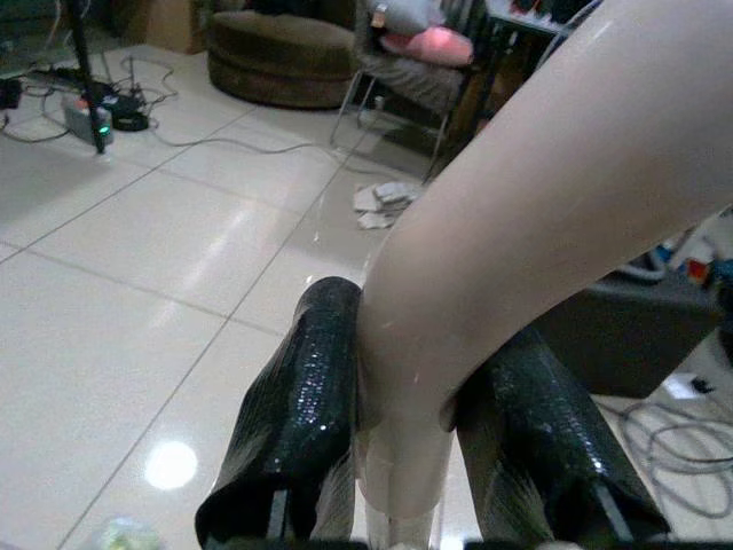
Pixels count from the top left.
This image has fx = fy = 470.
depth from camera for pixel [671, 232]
about 2.4 inches
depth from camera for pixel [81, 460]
about 28.8 inches
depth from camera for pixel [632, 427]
about 39.7 inches
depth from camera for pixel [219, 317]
about 39.5 inches
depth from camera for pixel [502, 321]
about 2.5 inches
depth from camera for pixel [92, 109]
about 53.1 inches
